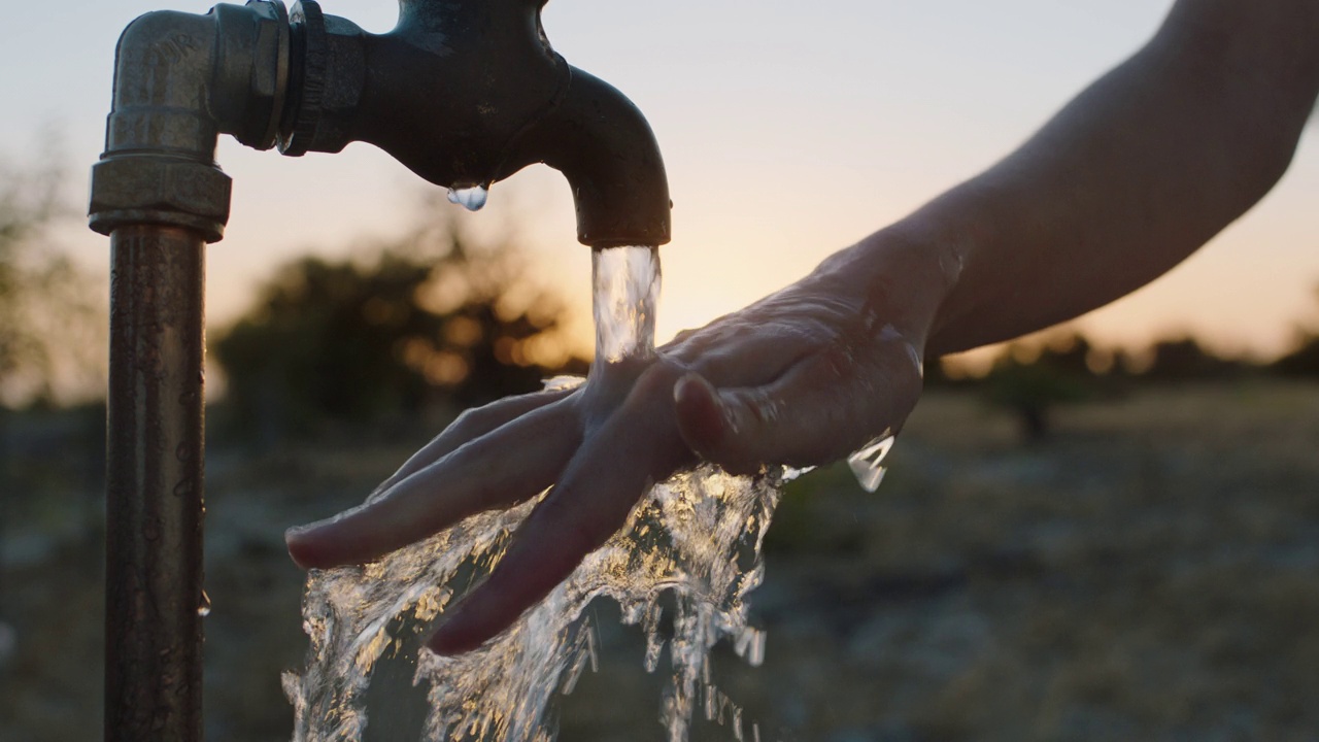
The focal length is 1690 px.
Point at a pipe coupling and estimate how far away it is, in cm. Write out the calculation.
Location: (159, 194)
Edge pixels: (91, 189), (229, 200)
Size in the image = √((229 - 91)² + (200 - 189)²) = 138 px
Real size ≈ 3.8 cm
Distance from the camera = focal length · real size / size in the image = 1690 · 3.8 / 138 = 46.5 cm
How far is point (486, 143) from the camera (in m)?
0.503
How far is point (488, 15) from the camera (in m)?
0.497
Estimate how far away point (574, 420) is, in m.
0.553
